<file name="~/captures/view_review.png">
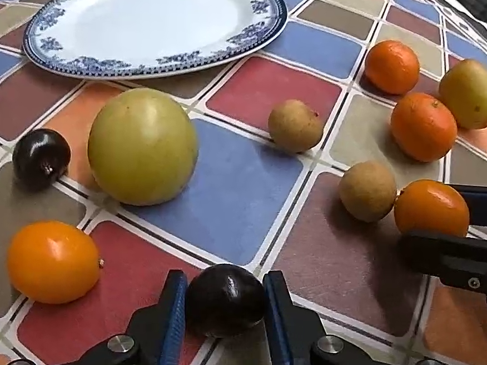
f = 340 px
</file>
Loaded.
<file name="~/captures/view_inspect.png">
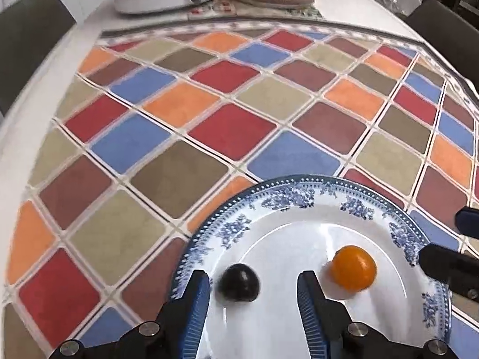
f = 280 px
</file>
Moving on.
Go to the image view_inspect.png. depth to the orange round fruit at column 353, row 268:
7.0 inches.
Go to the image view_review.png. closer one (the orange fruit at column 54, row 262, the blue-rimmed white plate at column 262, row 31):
The orange fruit.
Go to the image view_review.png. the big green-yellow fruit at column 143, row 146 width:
1.8 inches.
